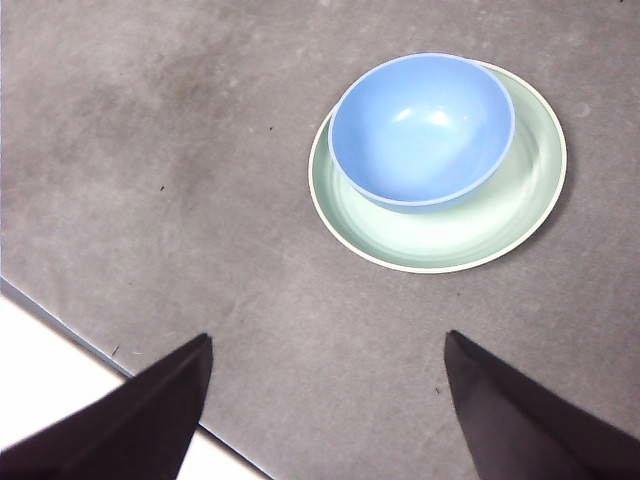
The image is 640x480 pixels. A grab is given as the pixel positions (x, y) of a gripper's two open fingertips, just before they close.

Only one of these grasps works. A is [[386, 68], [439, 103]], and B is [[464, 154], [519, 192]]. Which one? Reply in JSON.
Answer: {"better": "B", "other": "slips"}

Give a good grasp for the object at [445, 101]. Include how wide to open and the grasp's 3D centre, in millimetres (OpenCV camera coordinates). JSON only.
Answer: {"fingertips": [[323, 166], [377, 158]], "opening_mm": 46, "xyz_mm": [18, -64, 379]}

